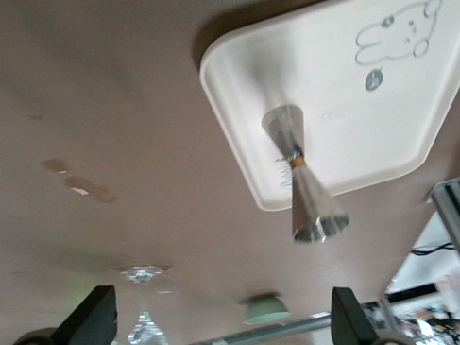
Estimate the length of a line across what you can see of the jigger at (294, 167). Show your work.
Physical span ≈ 12.5 cm
Edges: (269, 111), (326, 238)
Span in the image = √((326 − 269)² + (238 − 111)²) = 139 px
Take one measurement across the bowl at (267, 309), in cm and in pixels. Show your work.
Physical span ≈ 10.8 cm
Edges: (247, 313), (283, 304)
Span in the image = √((283 − 247)² + (313 − 304)²) = 37 px
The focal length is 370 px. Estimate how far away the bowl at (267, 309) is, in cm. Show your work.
Distance from the camera = focal length × physical span ÷ span in the image = 370 × 10.8 ÷ 37 = 108.0 cm
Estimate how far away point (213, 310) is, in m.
1.114
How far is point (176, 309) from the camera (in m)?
1.001
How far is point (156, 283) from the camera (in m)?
0.736
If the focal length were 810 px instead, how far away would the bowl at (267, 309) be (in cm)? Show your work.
Distance from the camera = focal length × physical span ÷ span in the image = 810 × 10.8 ÷ 37 = 236.4 cm
